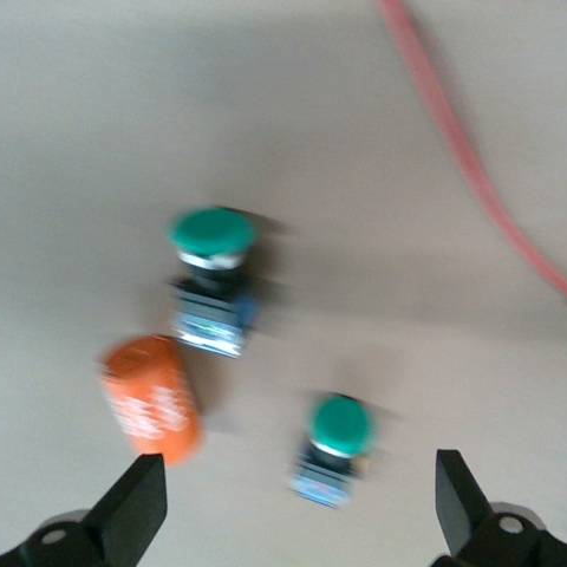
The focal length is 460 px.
Is the orange cylinder @ <145, 384> closer to the image's right edge than to its left edge?
=> no
In pixel coordinates where y counts downward from the top row, which of the green-capped button @ <203, 230> or the orange cylinder @ <145, 384> has the smaller y value?
=> the green-capped button
Cropping slivers off the image's upper edge, which object is lost sooner, the green-capped button @ <203, 230> or the orange cylinder @ <145, 384>?
=> the green-capped button
In a per-half count of items, which half's total, left or right, does the orange cylinder @ <145, 384> add to?
=> left
